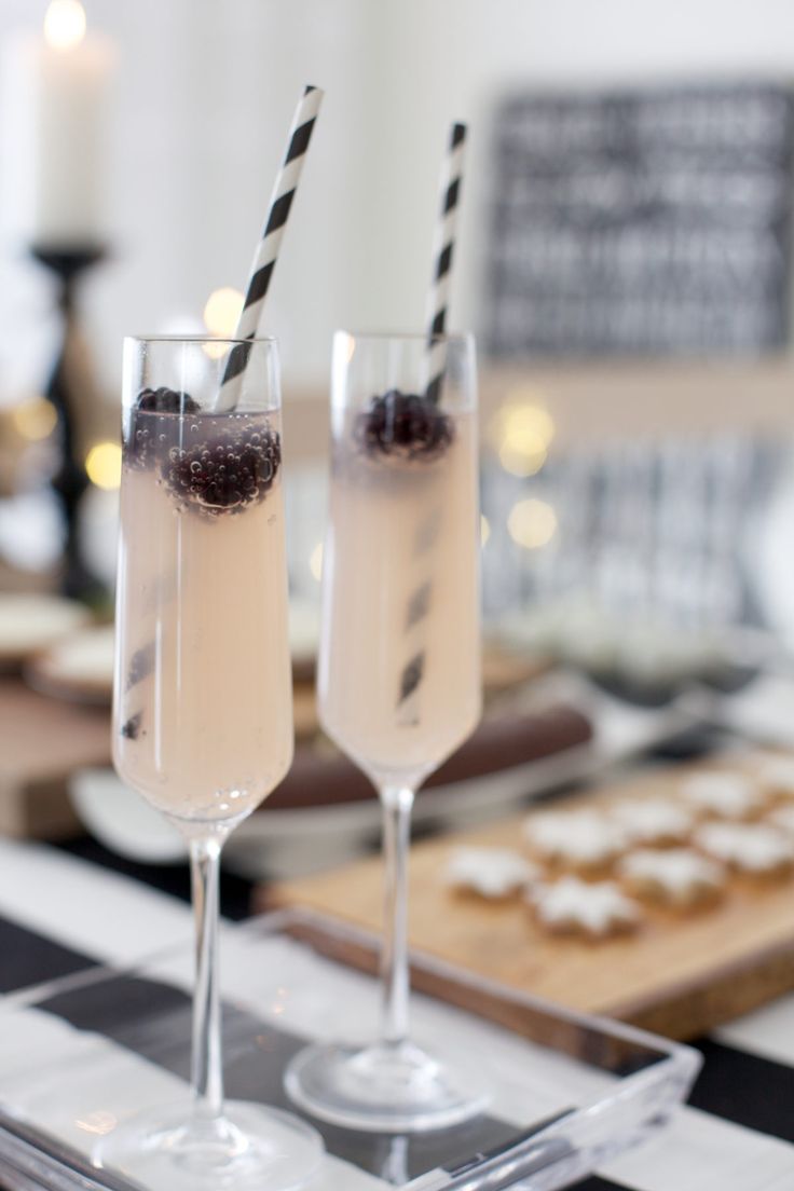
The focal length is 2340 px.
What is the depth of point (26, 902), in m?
0.936
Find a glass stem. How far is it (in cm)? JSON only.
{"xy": [207, 976], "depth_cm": 68.7}
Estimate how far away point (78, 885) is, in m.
0.960
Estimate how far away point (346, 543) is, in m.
0.752
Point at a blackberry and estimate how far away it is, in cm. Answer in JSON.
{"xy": [226, 470], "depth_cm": 66.2}
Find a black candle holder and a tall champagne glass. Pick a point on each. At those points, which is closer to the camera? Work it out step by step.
Black candle holder: pixel (67, 412), depth ≈ 129.6 cm
Tall champagne glass: pixel (399, 666), depth ≈ 75.1 cm
Comparison: 75.1 < 129.6
Answer: tall champagne glass
